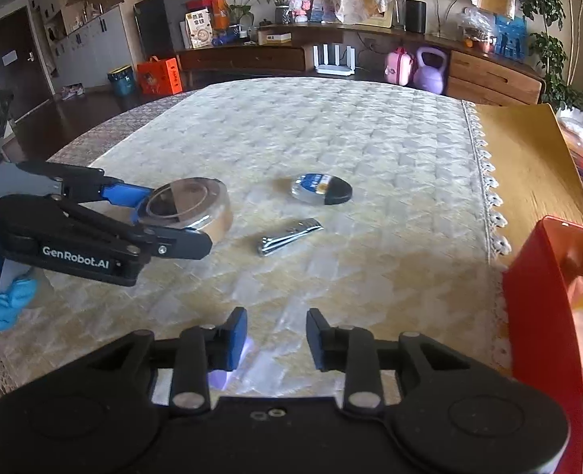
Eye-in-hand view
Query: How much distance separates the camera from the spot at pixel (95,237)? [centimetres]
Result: 11.8 cm
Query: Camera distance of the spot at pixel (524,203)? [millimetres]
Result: 260 mm
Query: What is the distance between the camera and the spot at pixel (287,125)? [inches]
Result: 15.4 in
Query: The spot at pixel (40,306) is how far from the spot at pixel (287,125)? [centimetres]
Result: 36.9 cm
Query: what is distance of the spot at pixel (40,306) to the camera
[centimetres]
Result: 19.8 cm
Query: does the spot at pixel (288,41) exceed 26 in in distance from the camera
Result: yes
